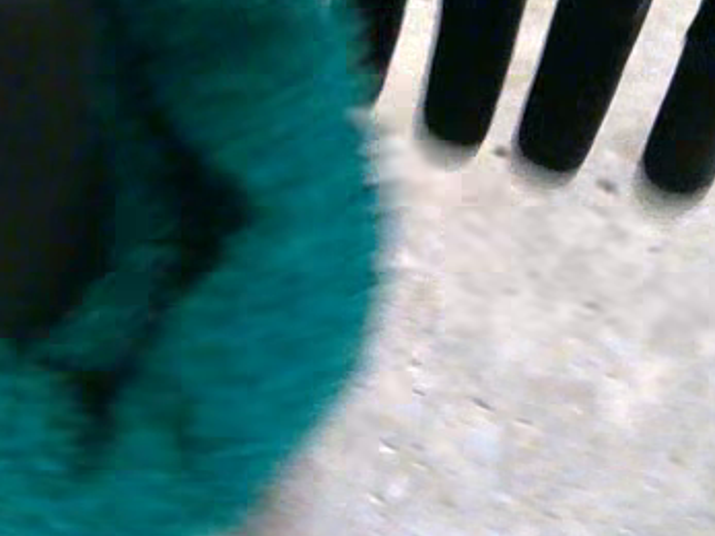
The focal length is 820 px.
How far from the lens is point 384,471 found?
561mm

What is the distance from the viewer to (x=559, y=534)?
1.852 feet

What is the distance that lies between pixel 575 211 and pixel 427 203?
3.90 inches

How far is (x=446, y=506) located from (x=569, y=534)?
9.1cm

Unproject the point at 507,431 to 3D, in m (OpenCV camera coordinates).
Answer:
(0.104, 0.113, 0.557)

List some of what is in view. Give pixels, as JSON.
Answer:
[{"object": "green cloth", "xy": [192, 326]}]

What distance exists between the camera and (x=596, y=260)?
1.783 feet

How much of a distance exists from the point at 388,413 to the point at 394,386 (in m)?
0.02

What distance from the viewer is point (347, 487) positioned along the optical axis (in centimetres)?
56.2

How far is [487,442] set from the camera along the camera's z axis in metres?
0.56

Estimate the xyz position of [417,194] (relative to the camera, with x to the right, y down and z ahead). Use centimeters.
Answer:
(4.0, -4.8, 54.0)

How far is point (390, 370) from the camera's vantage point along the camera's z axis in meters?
0.55

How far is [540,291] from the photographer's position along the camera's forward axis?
0.55 meters

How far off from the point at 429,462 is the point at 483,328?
10.1cm

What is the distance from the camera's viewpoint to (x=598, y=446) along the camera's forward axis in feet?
1.83
